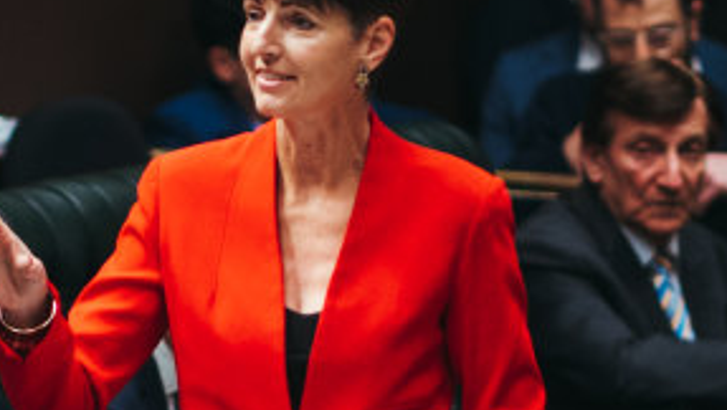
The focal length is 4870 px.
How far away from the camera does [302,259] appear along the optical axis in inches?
199

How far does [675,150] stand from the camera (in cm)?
862

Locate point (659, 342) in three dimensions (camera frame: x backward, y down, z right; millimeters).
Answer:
(-8296, 235, 503)

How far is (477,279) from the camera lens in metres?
5.01

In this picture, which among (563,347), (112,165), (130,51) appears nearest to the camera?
(563,347)

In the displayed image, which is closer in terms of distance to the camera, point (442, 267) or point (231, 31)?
point (442, 267)

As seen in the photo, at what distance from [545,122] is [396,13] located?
6056 millimetres

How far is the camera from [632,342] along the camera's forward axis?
27.2 feet

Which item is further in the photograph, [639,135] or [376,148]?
[639,135]

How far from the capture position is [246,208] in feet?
16.6

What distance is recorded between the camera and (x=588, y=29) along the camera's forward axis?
37.9 ft

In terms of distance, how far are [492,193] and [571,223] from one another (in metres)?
3.51

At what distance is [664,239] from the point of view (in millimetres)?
8640

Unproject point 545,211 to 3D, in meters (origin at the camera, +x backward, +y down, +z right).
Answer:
(-8.66, 0.01, 0.32)

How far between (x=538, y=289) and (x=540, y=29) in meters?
5.24

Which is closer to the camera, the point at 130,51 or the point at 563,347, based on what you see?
the point at 563,347

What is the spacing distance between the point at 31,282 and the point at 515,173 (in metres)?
5.47

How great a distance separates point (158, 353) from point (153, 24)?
5.94 m

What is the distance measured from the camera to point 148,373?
7268 millimetres

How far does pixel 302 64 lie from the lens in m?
4.89

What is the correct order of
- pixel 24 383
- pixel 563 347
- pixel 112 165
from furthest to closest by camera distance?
pixel 112 165
pixel 563 347
pixel 24 383

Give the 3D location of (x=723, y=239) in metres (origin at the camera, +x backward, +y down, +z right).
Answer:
(-9.36, 0.07, 0.69)

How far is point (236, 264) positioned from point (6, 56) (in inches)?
294
